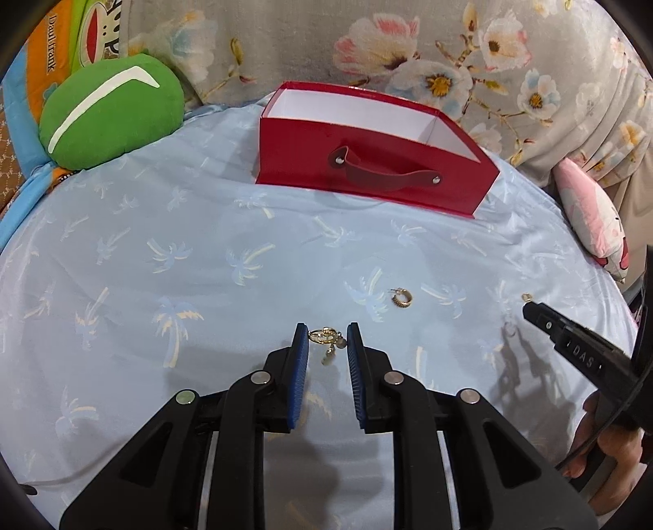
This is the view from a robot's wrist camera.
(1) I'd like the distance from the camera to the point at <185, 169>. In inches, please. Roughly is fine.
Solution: 12
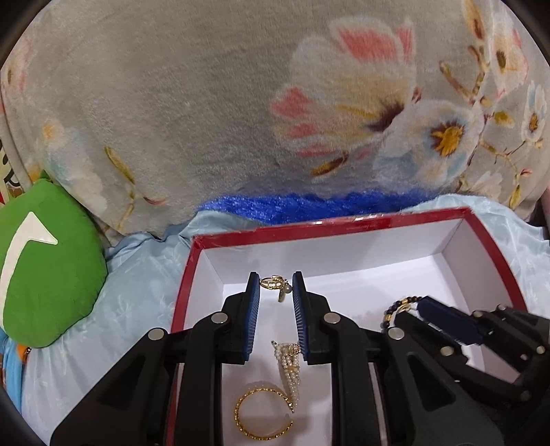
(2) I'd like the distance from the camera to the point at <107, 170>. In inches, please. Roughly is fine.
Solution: 9
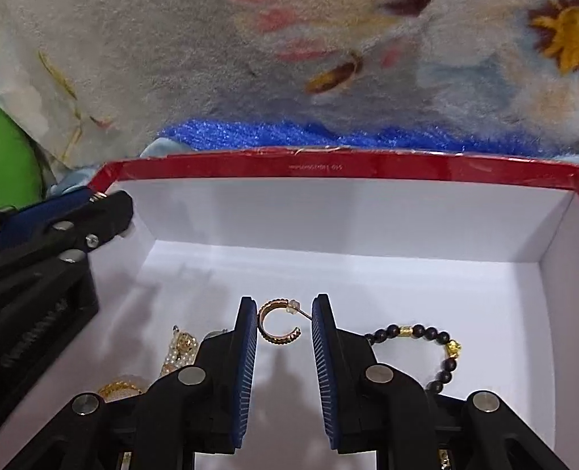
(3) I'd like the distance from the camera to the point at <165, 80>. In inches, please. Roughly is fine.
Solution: 12
